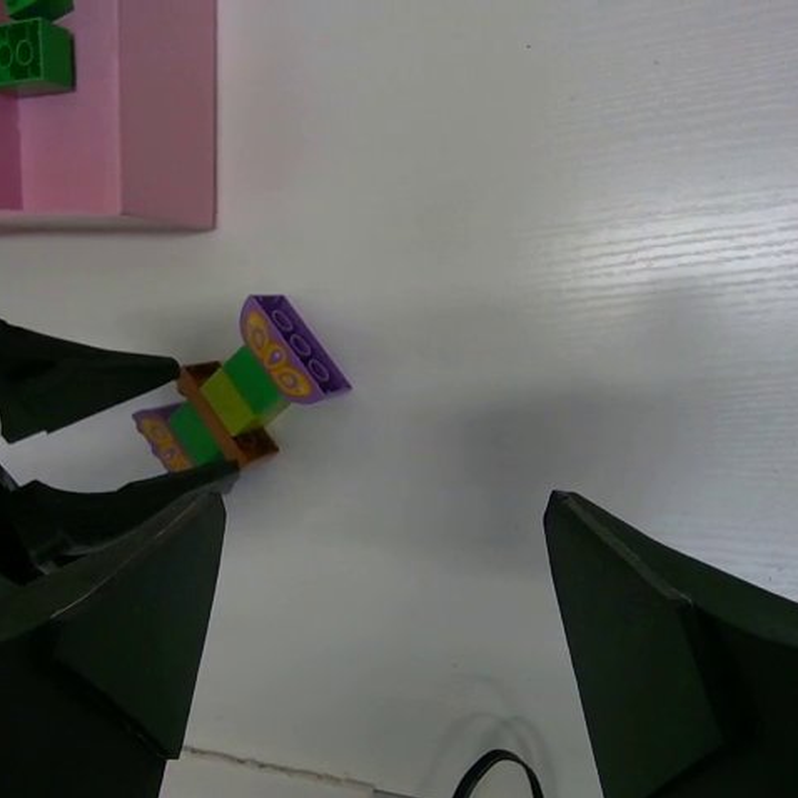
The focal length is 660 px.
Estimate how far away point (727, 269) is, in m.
0.27
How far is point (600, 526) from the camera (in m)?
0.12
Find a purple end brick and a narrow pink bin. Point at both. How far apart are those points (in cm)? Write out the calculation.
Purple end brick: pixel (301, 366), depth ≈ 31.5 cm
Narrow pink bin: pixel (119, 151), depth ≈ 28.7 cm
Gap in the image plane ≈ 12.0 cm
Depth gap = 31.5 - 28.7 = 2.8 cm
Straight-line distance = sqrt(gap in the image plane^2 + depth gap^2) = sqrt(12.0^2 + 2.8^2) = 12.3 cm
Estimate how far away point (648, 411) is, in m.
0.29
